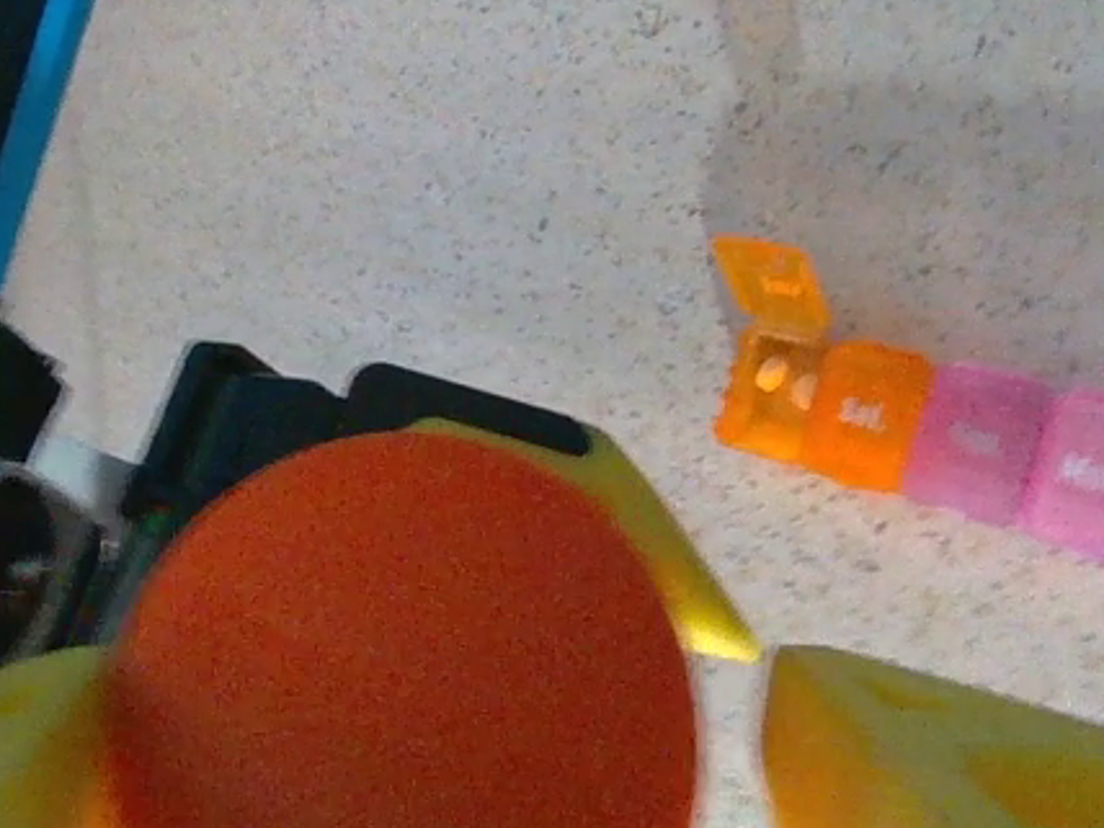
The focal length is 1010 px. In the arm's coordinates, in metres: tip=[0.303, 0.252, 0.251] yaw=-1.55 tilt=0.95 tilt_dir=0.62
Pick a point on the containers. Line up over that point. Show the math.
Containers: pixel (945, 432)
Where the gripper would land: (446, 700)
Offset right in the image ≈ 0.002 m
Offset up in the image ≈ 0.053 m
Image right, in the arm's axes = (cos(yaw), sin(yaw)) = (cos(-1.55), sin(-1.55)) = (0.021, -1.000)
Image up, in the arm's axes = (-sin(yaw), cos(yaw)) = (1.000, 0.021)
Move = offset right × image right + offset up × image up = 0.002 × (0.021, -1.000) + 0.053 × (1.000, 0.021) = (0.053, -0.001) m
Target = tip + move = (0.303, 0.252) + (0.053, -0.001) = (0.356, 0.251) m
Length of the move = √(0.053² + (-0.001)²) = 0.053 m
Lined up already (within 0.02 m)? 0.053 ≥ 0.02, so no
